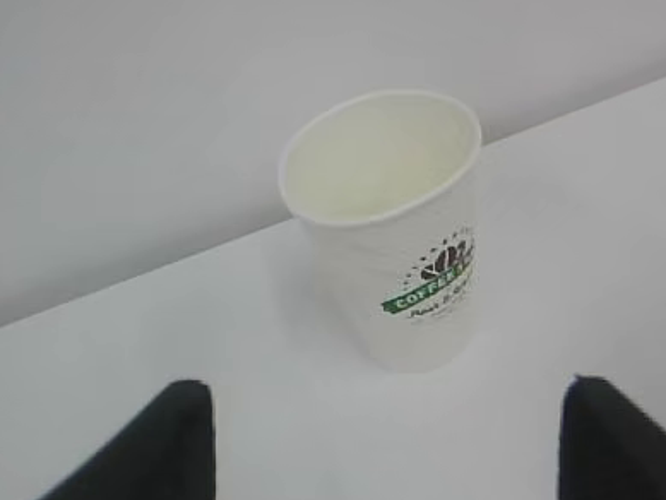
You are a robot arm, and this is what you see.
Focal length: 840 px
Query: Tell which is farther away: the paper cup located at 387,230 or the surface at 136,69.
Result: the surface at 136,69
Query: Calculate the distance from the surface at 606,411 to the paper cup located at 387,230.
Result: around 0.221 metres
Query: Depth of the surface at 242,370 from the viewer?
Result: around 0.433 metres
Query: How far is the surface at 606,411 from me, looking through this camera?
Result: around 0.104 metres
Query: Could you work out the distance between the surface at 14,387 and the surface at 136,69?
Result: around 0.180 metres
